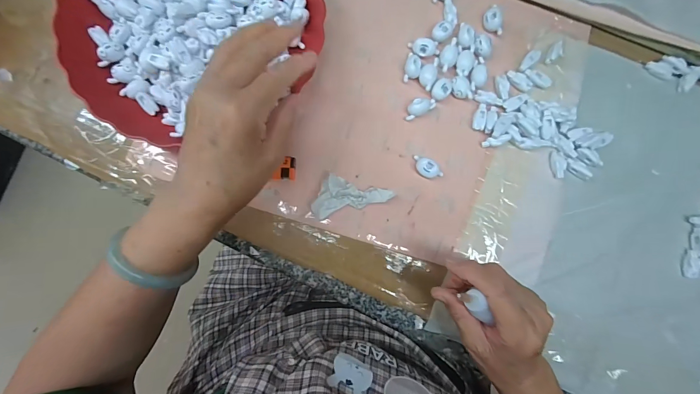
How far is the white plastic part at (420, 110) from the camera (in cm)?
33.0
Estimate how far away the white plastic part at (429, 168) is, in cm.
32.2
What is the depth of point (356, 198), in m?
0.307
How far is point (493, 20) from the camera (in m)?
0.328
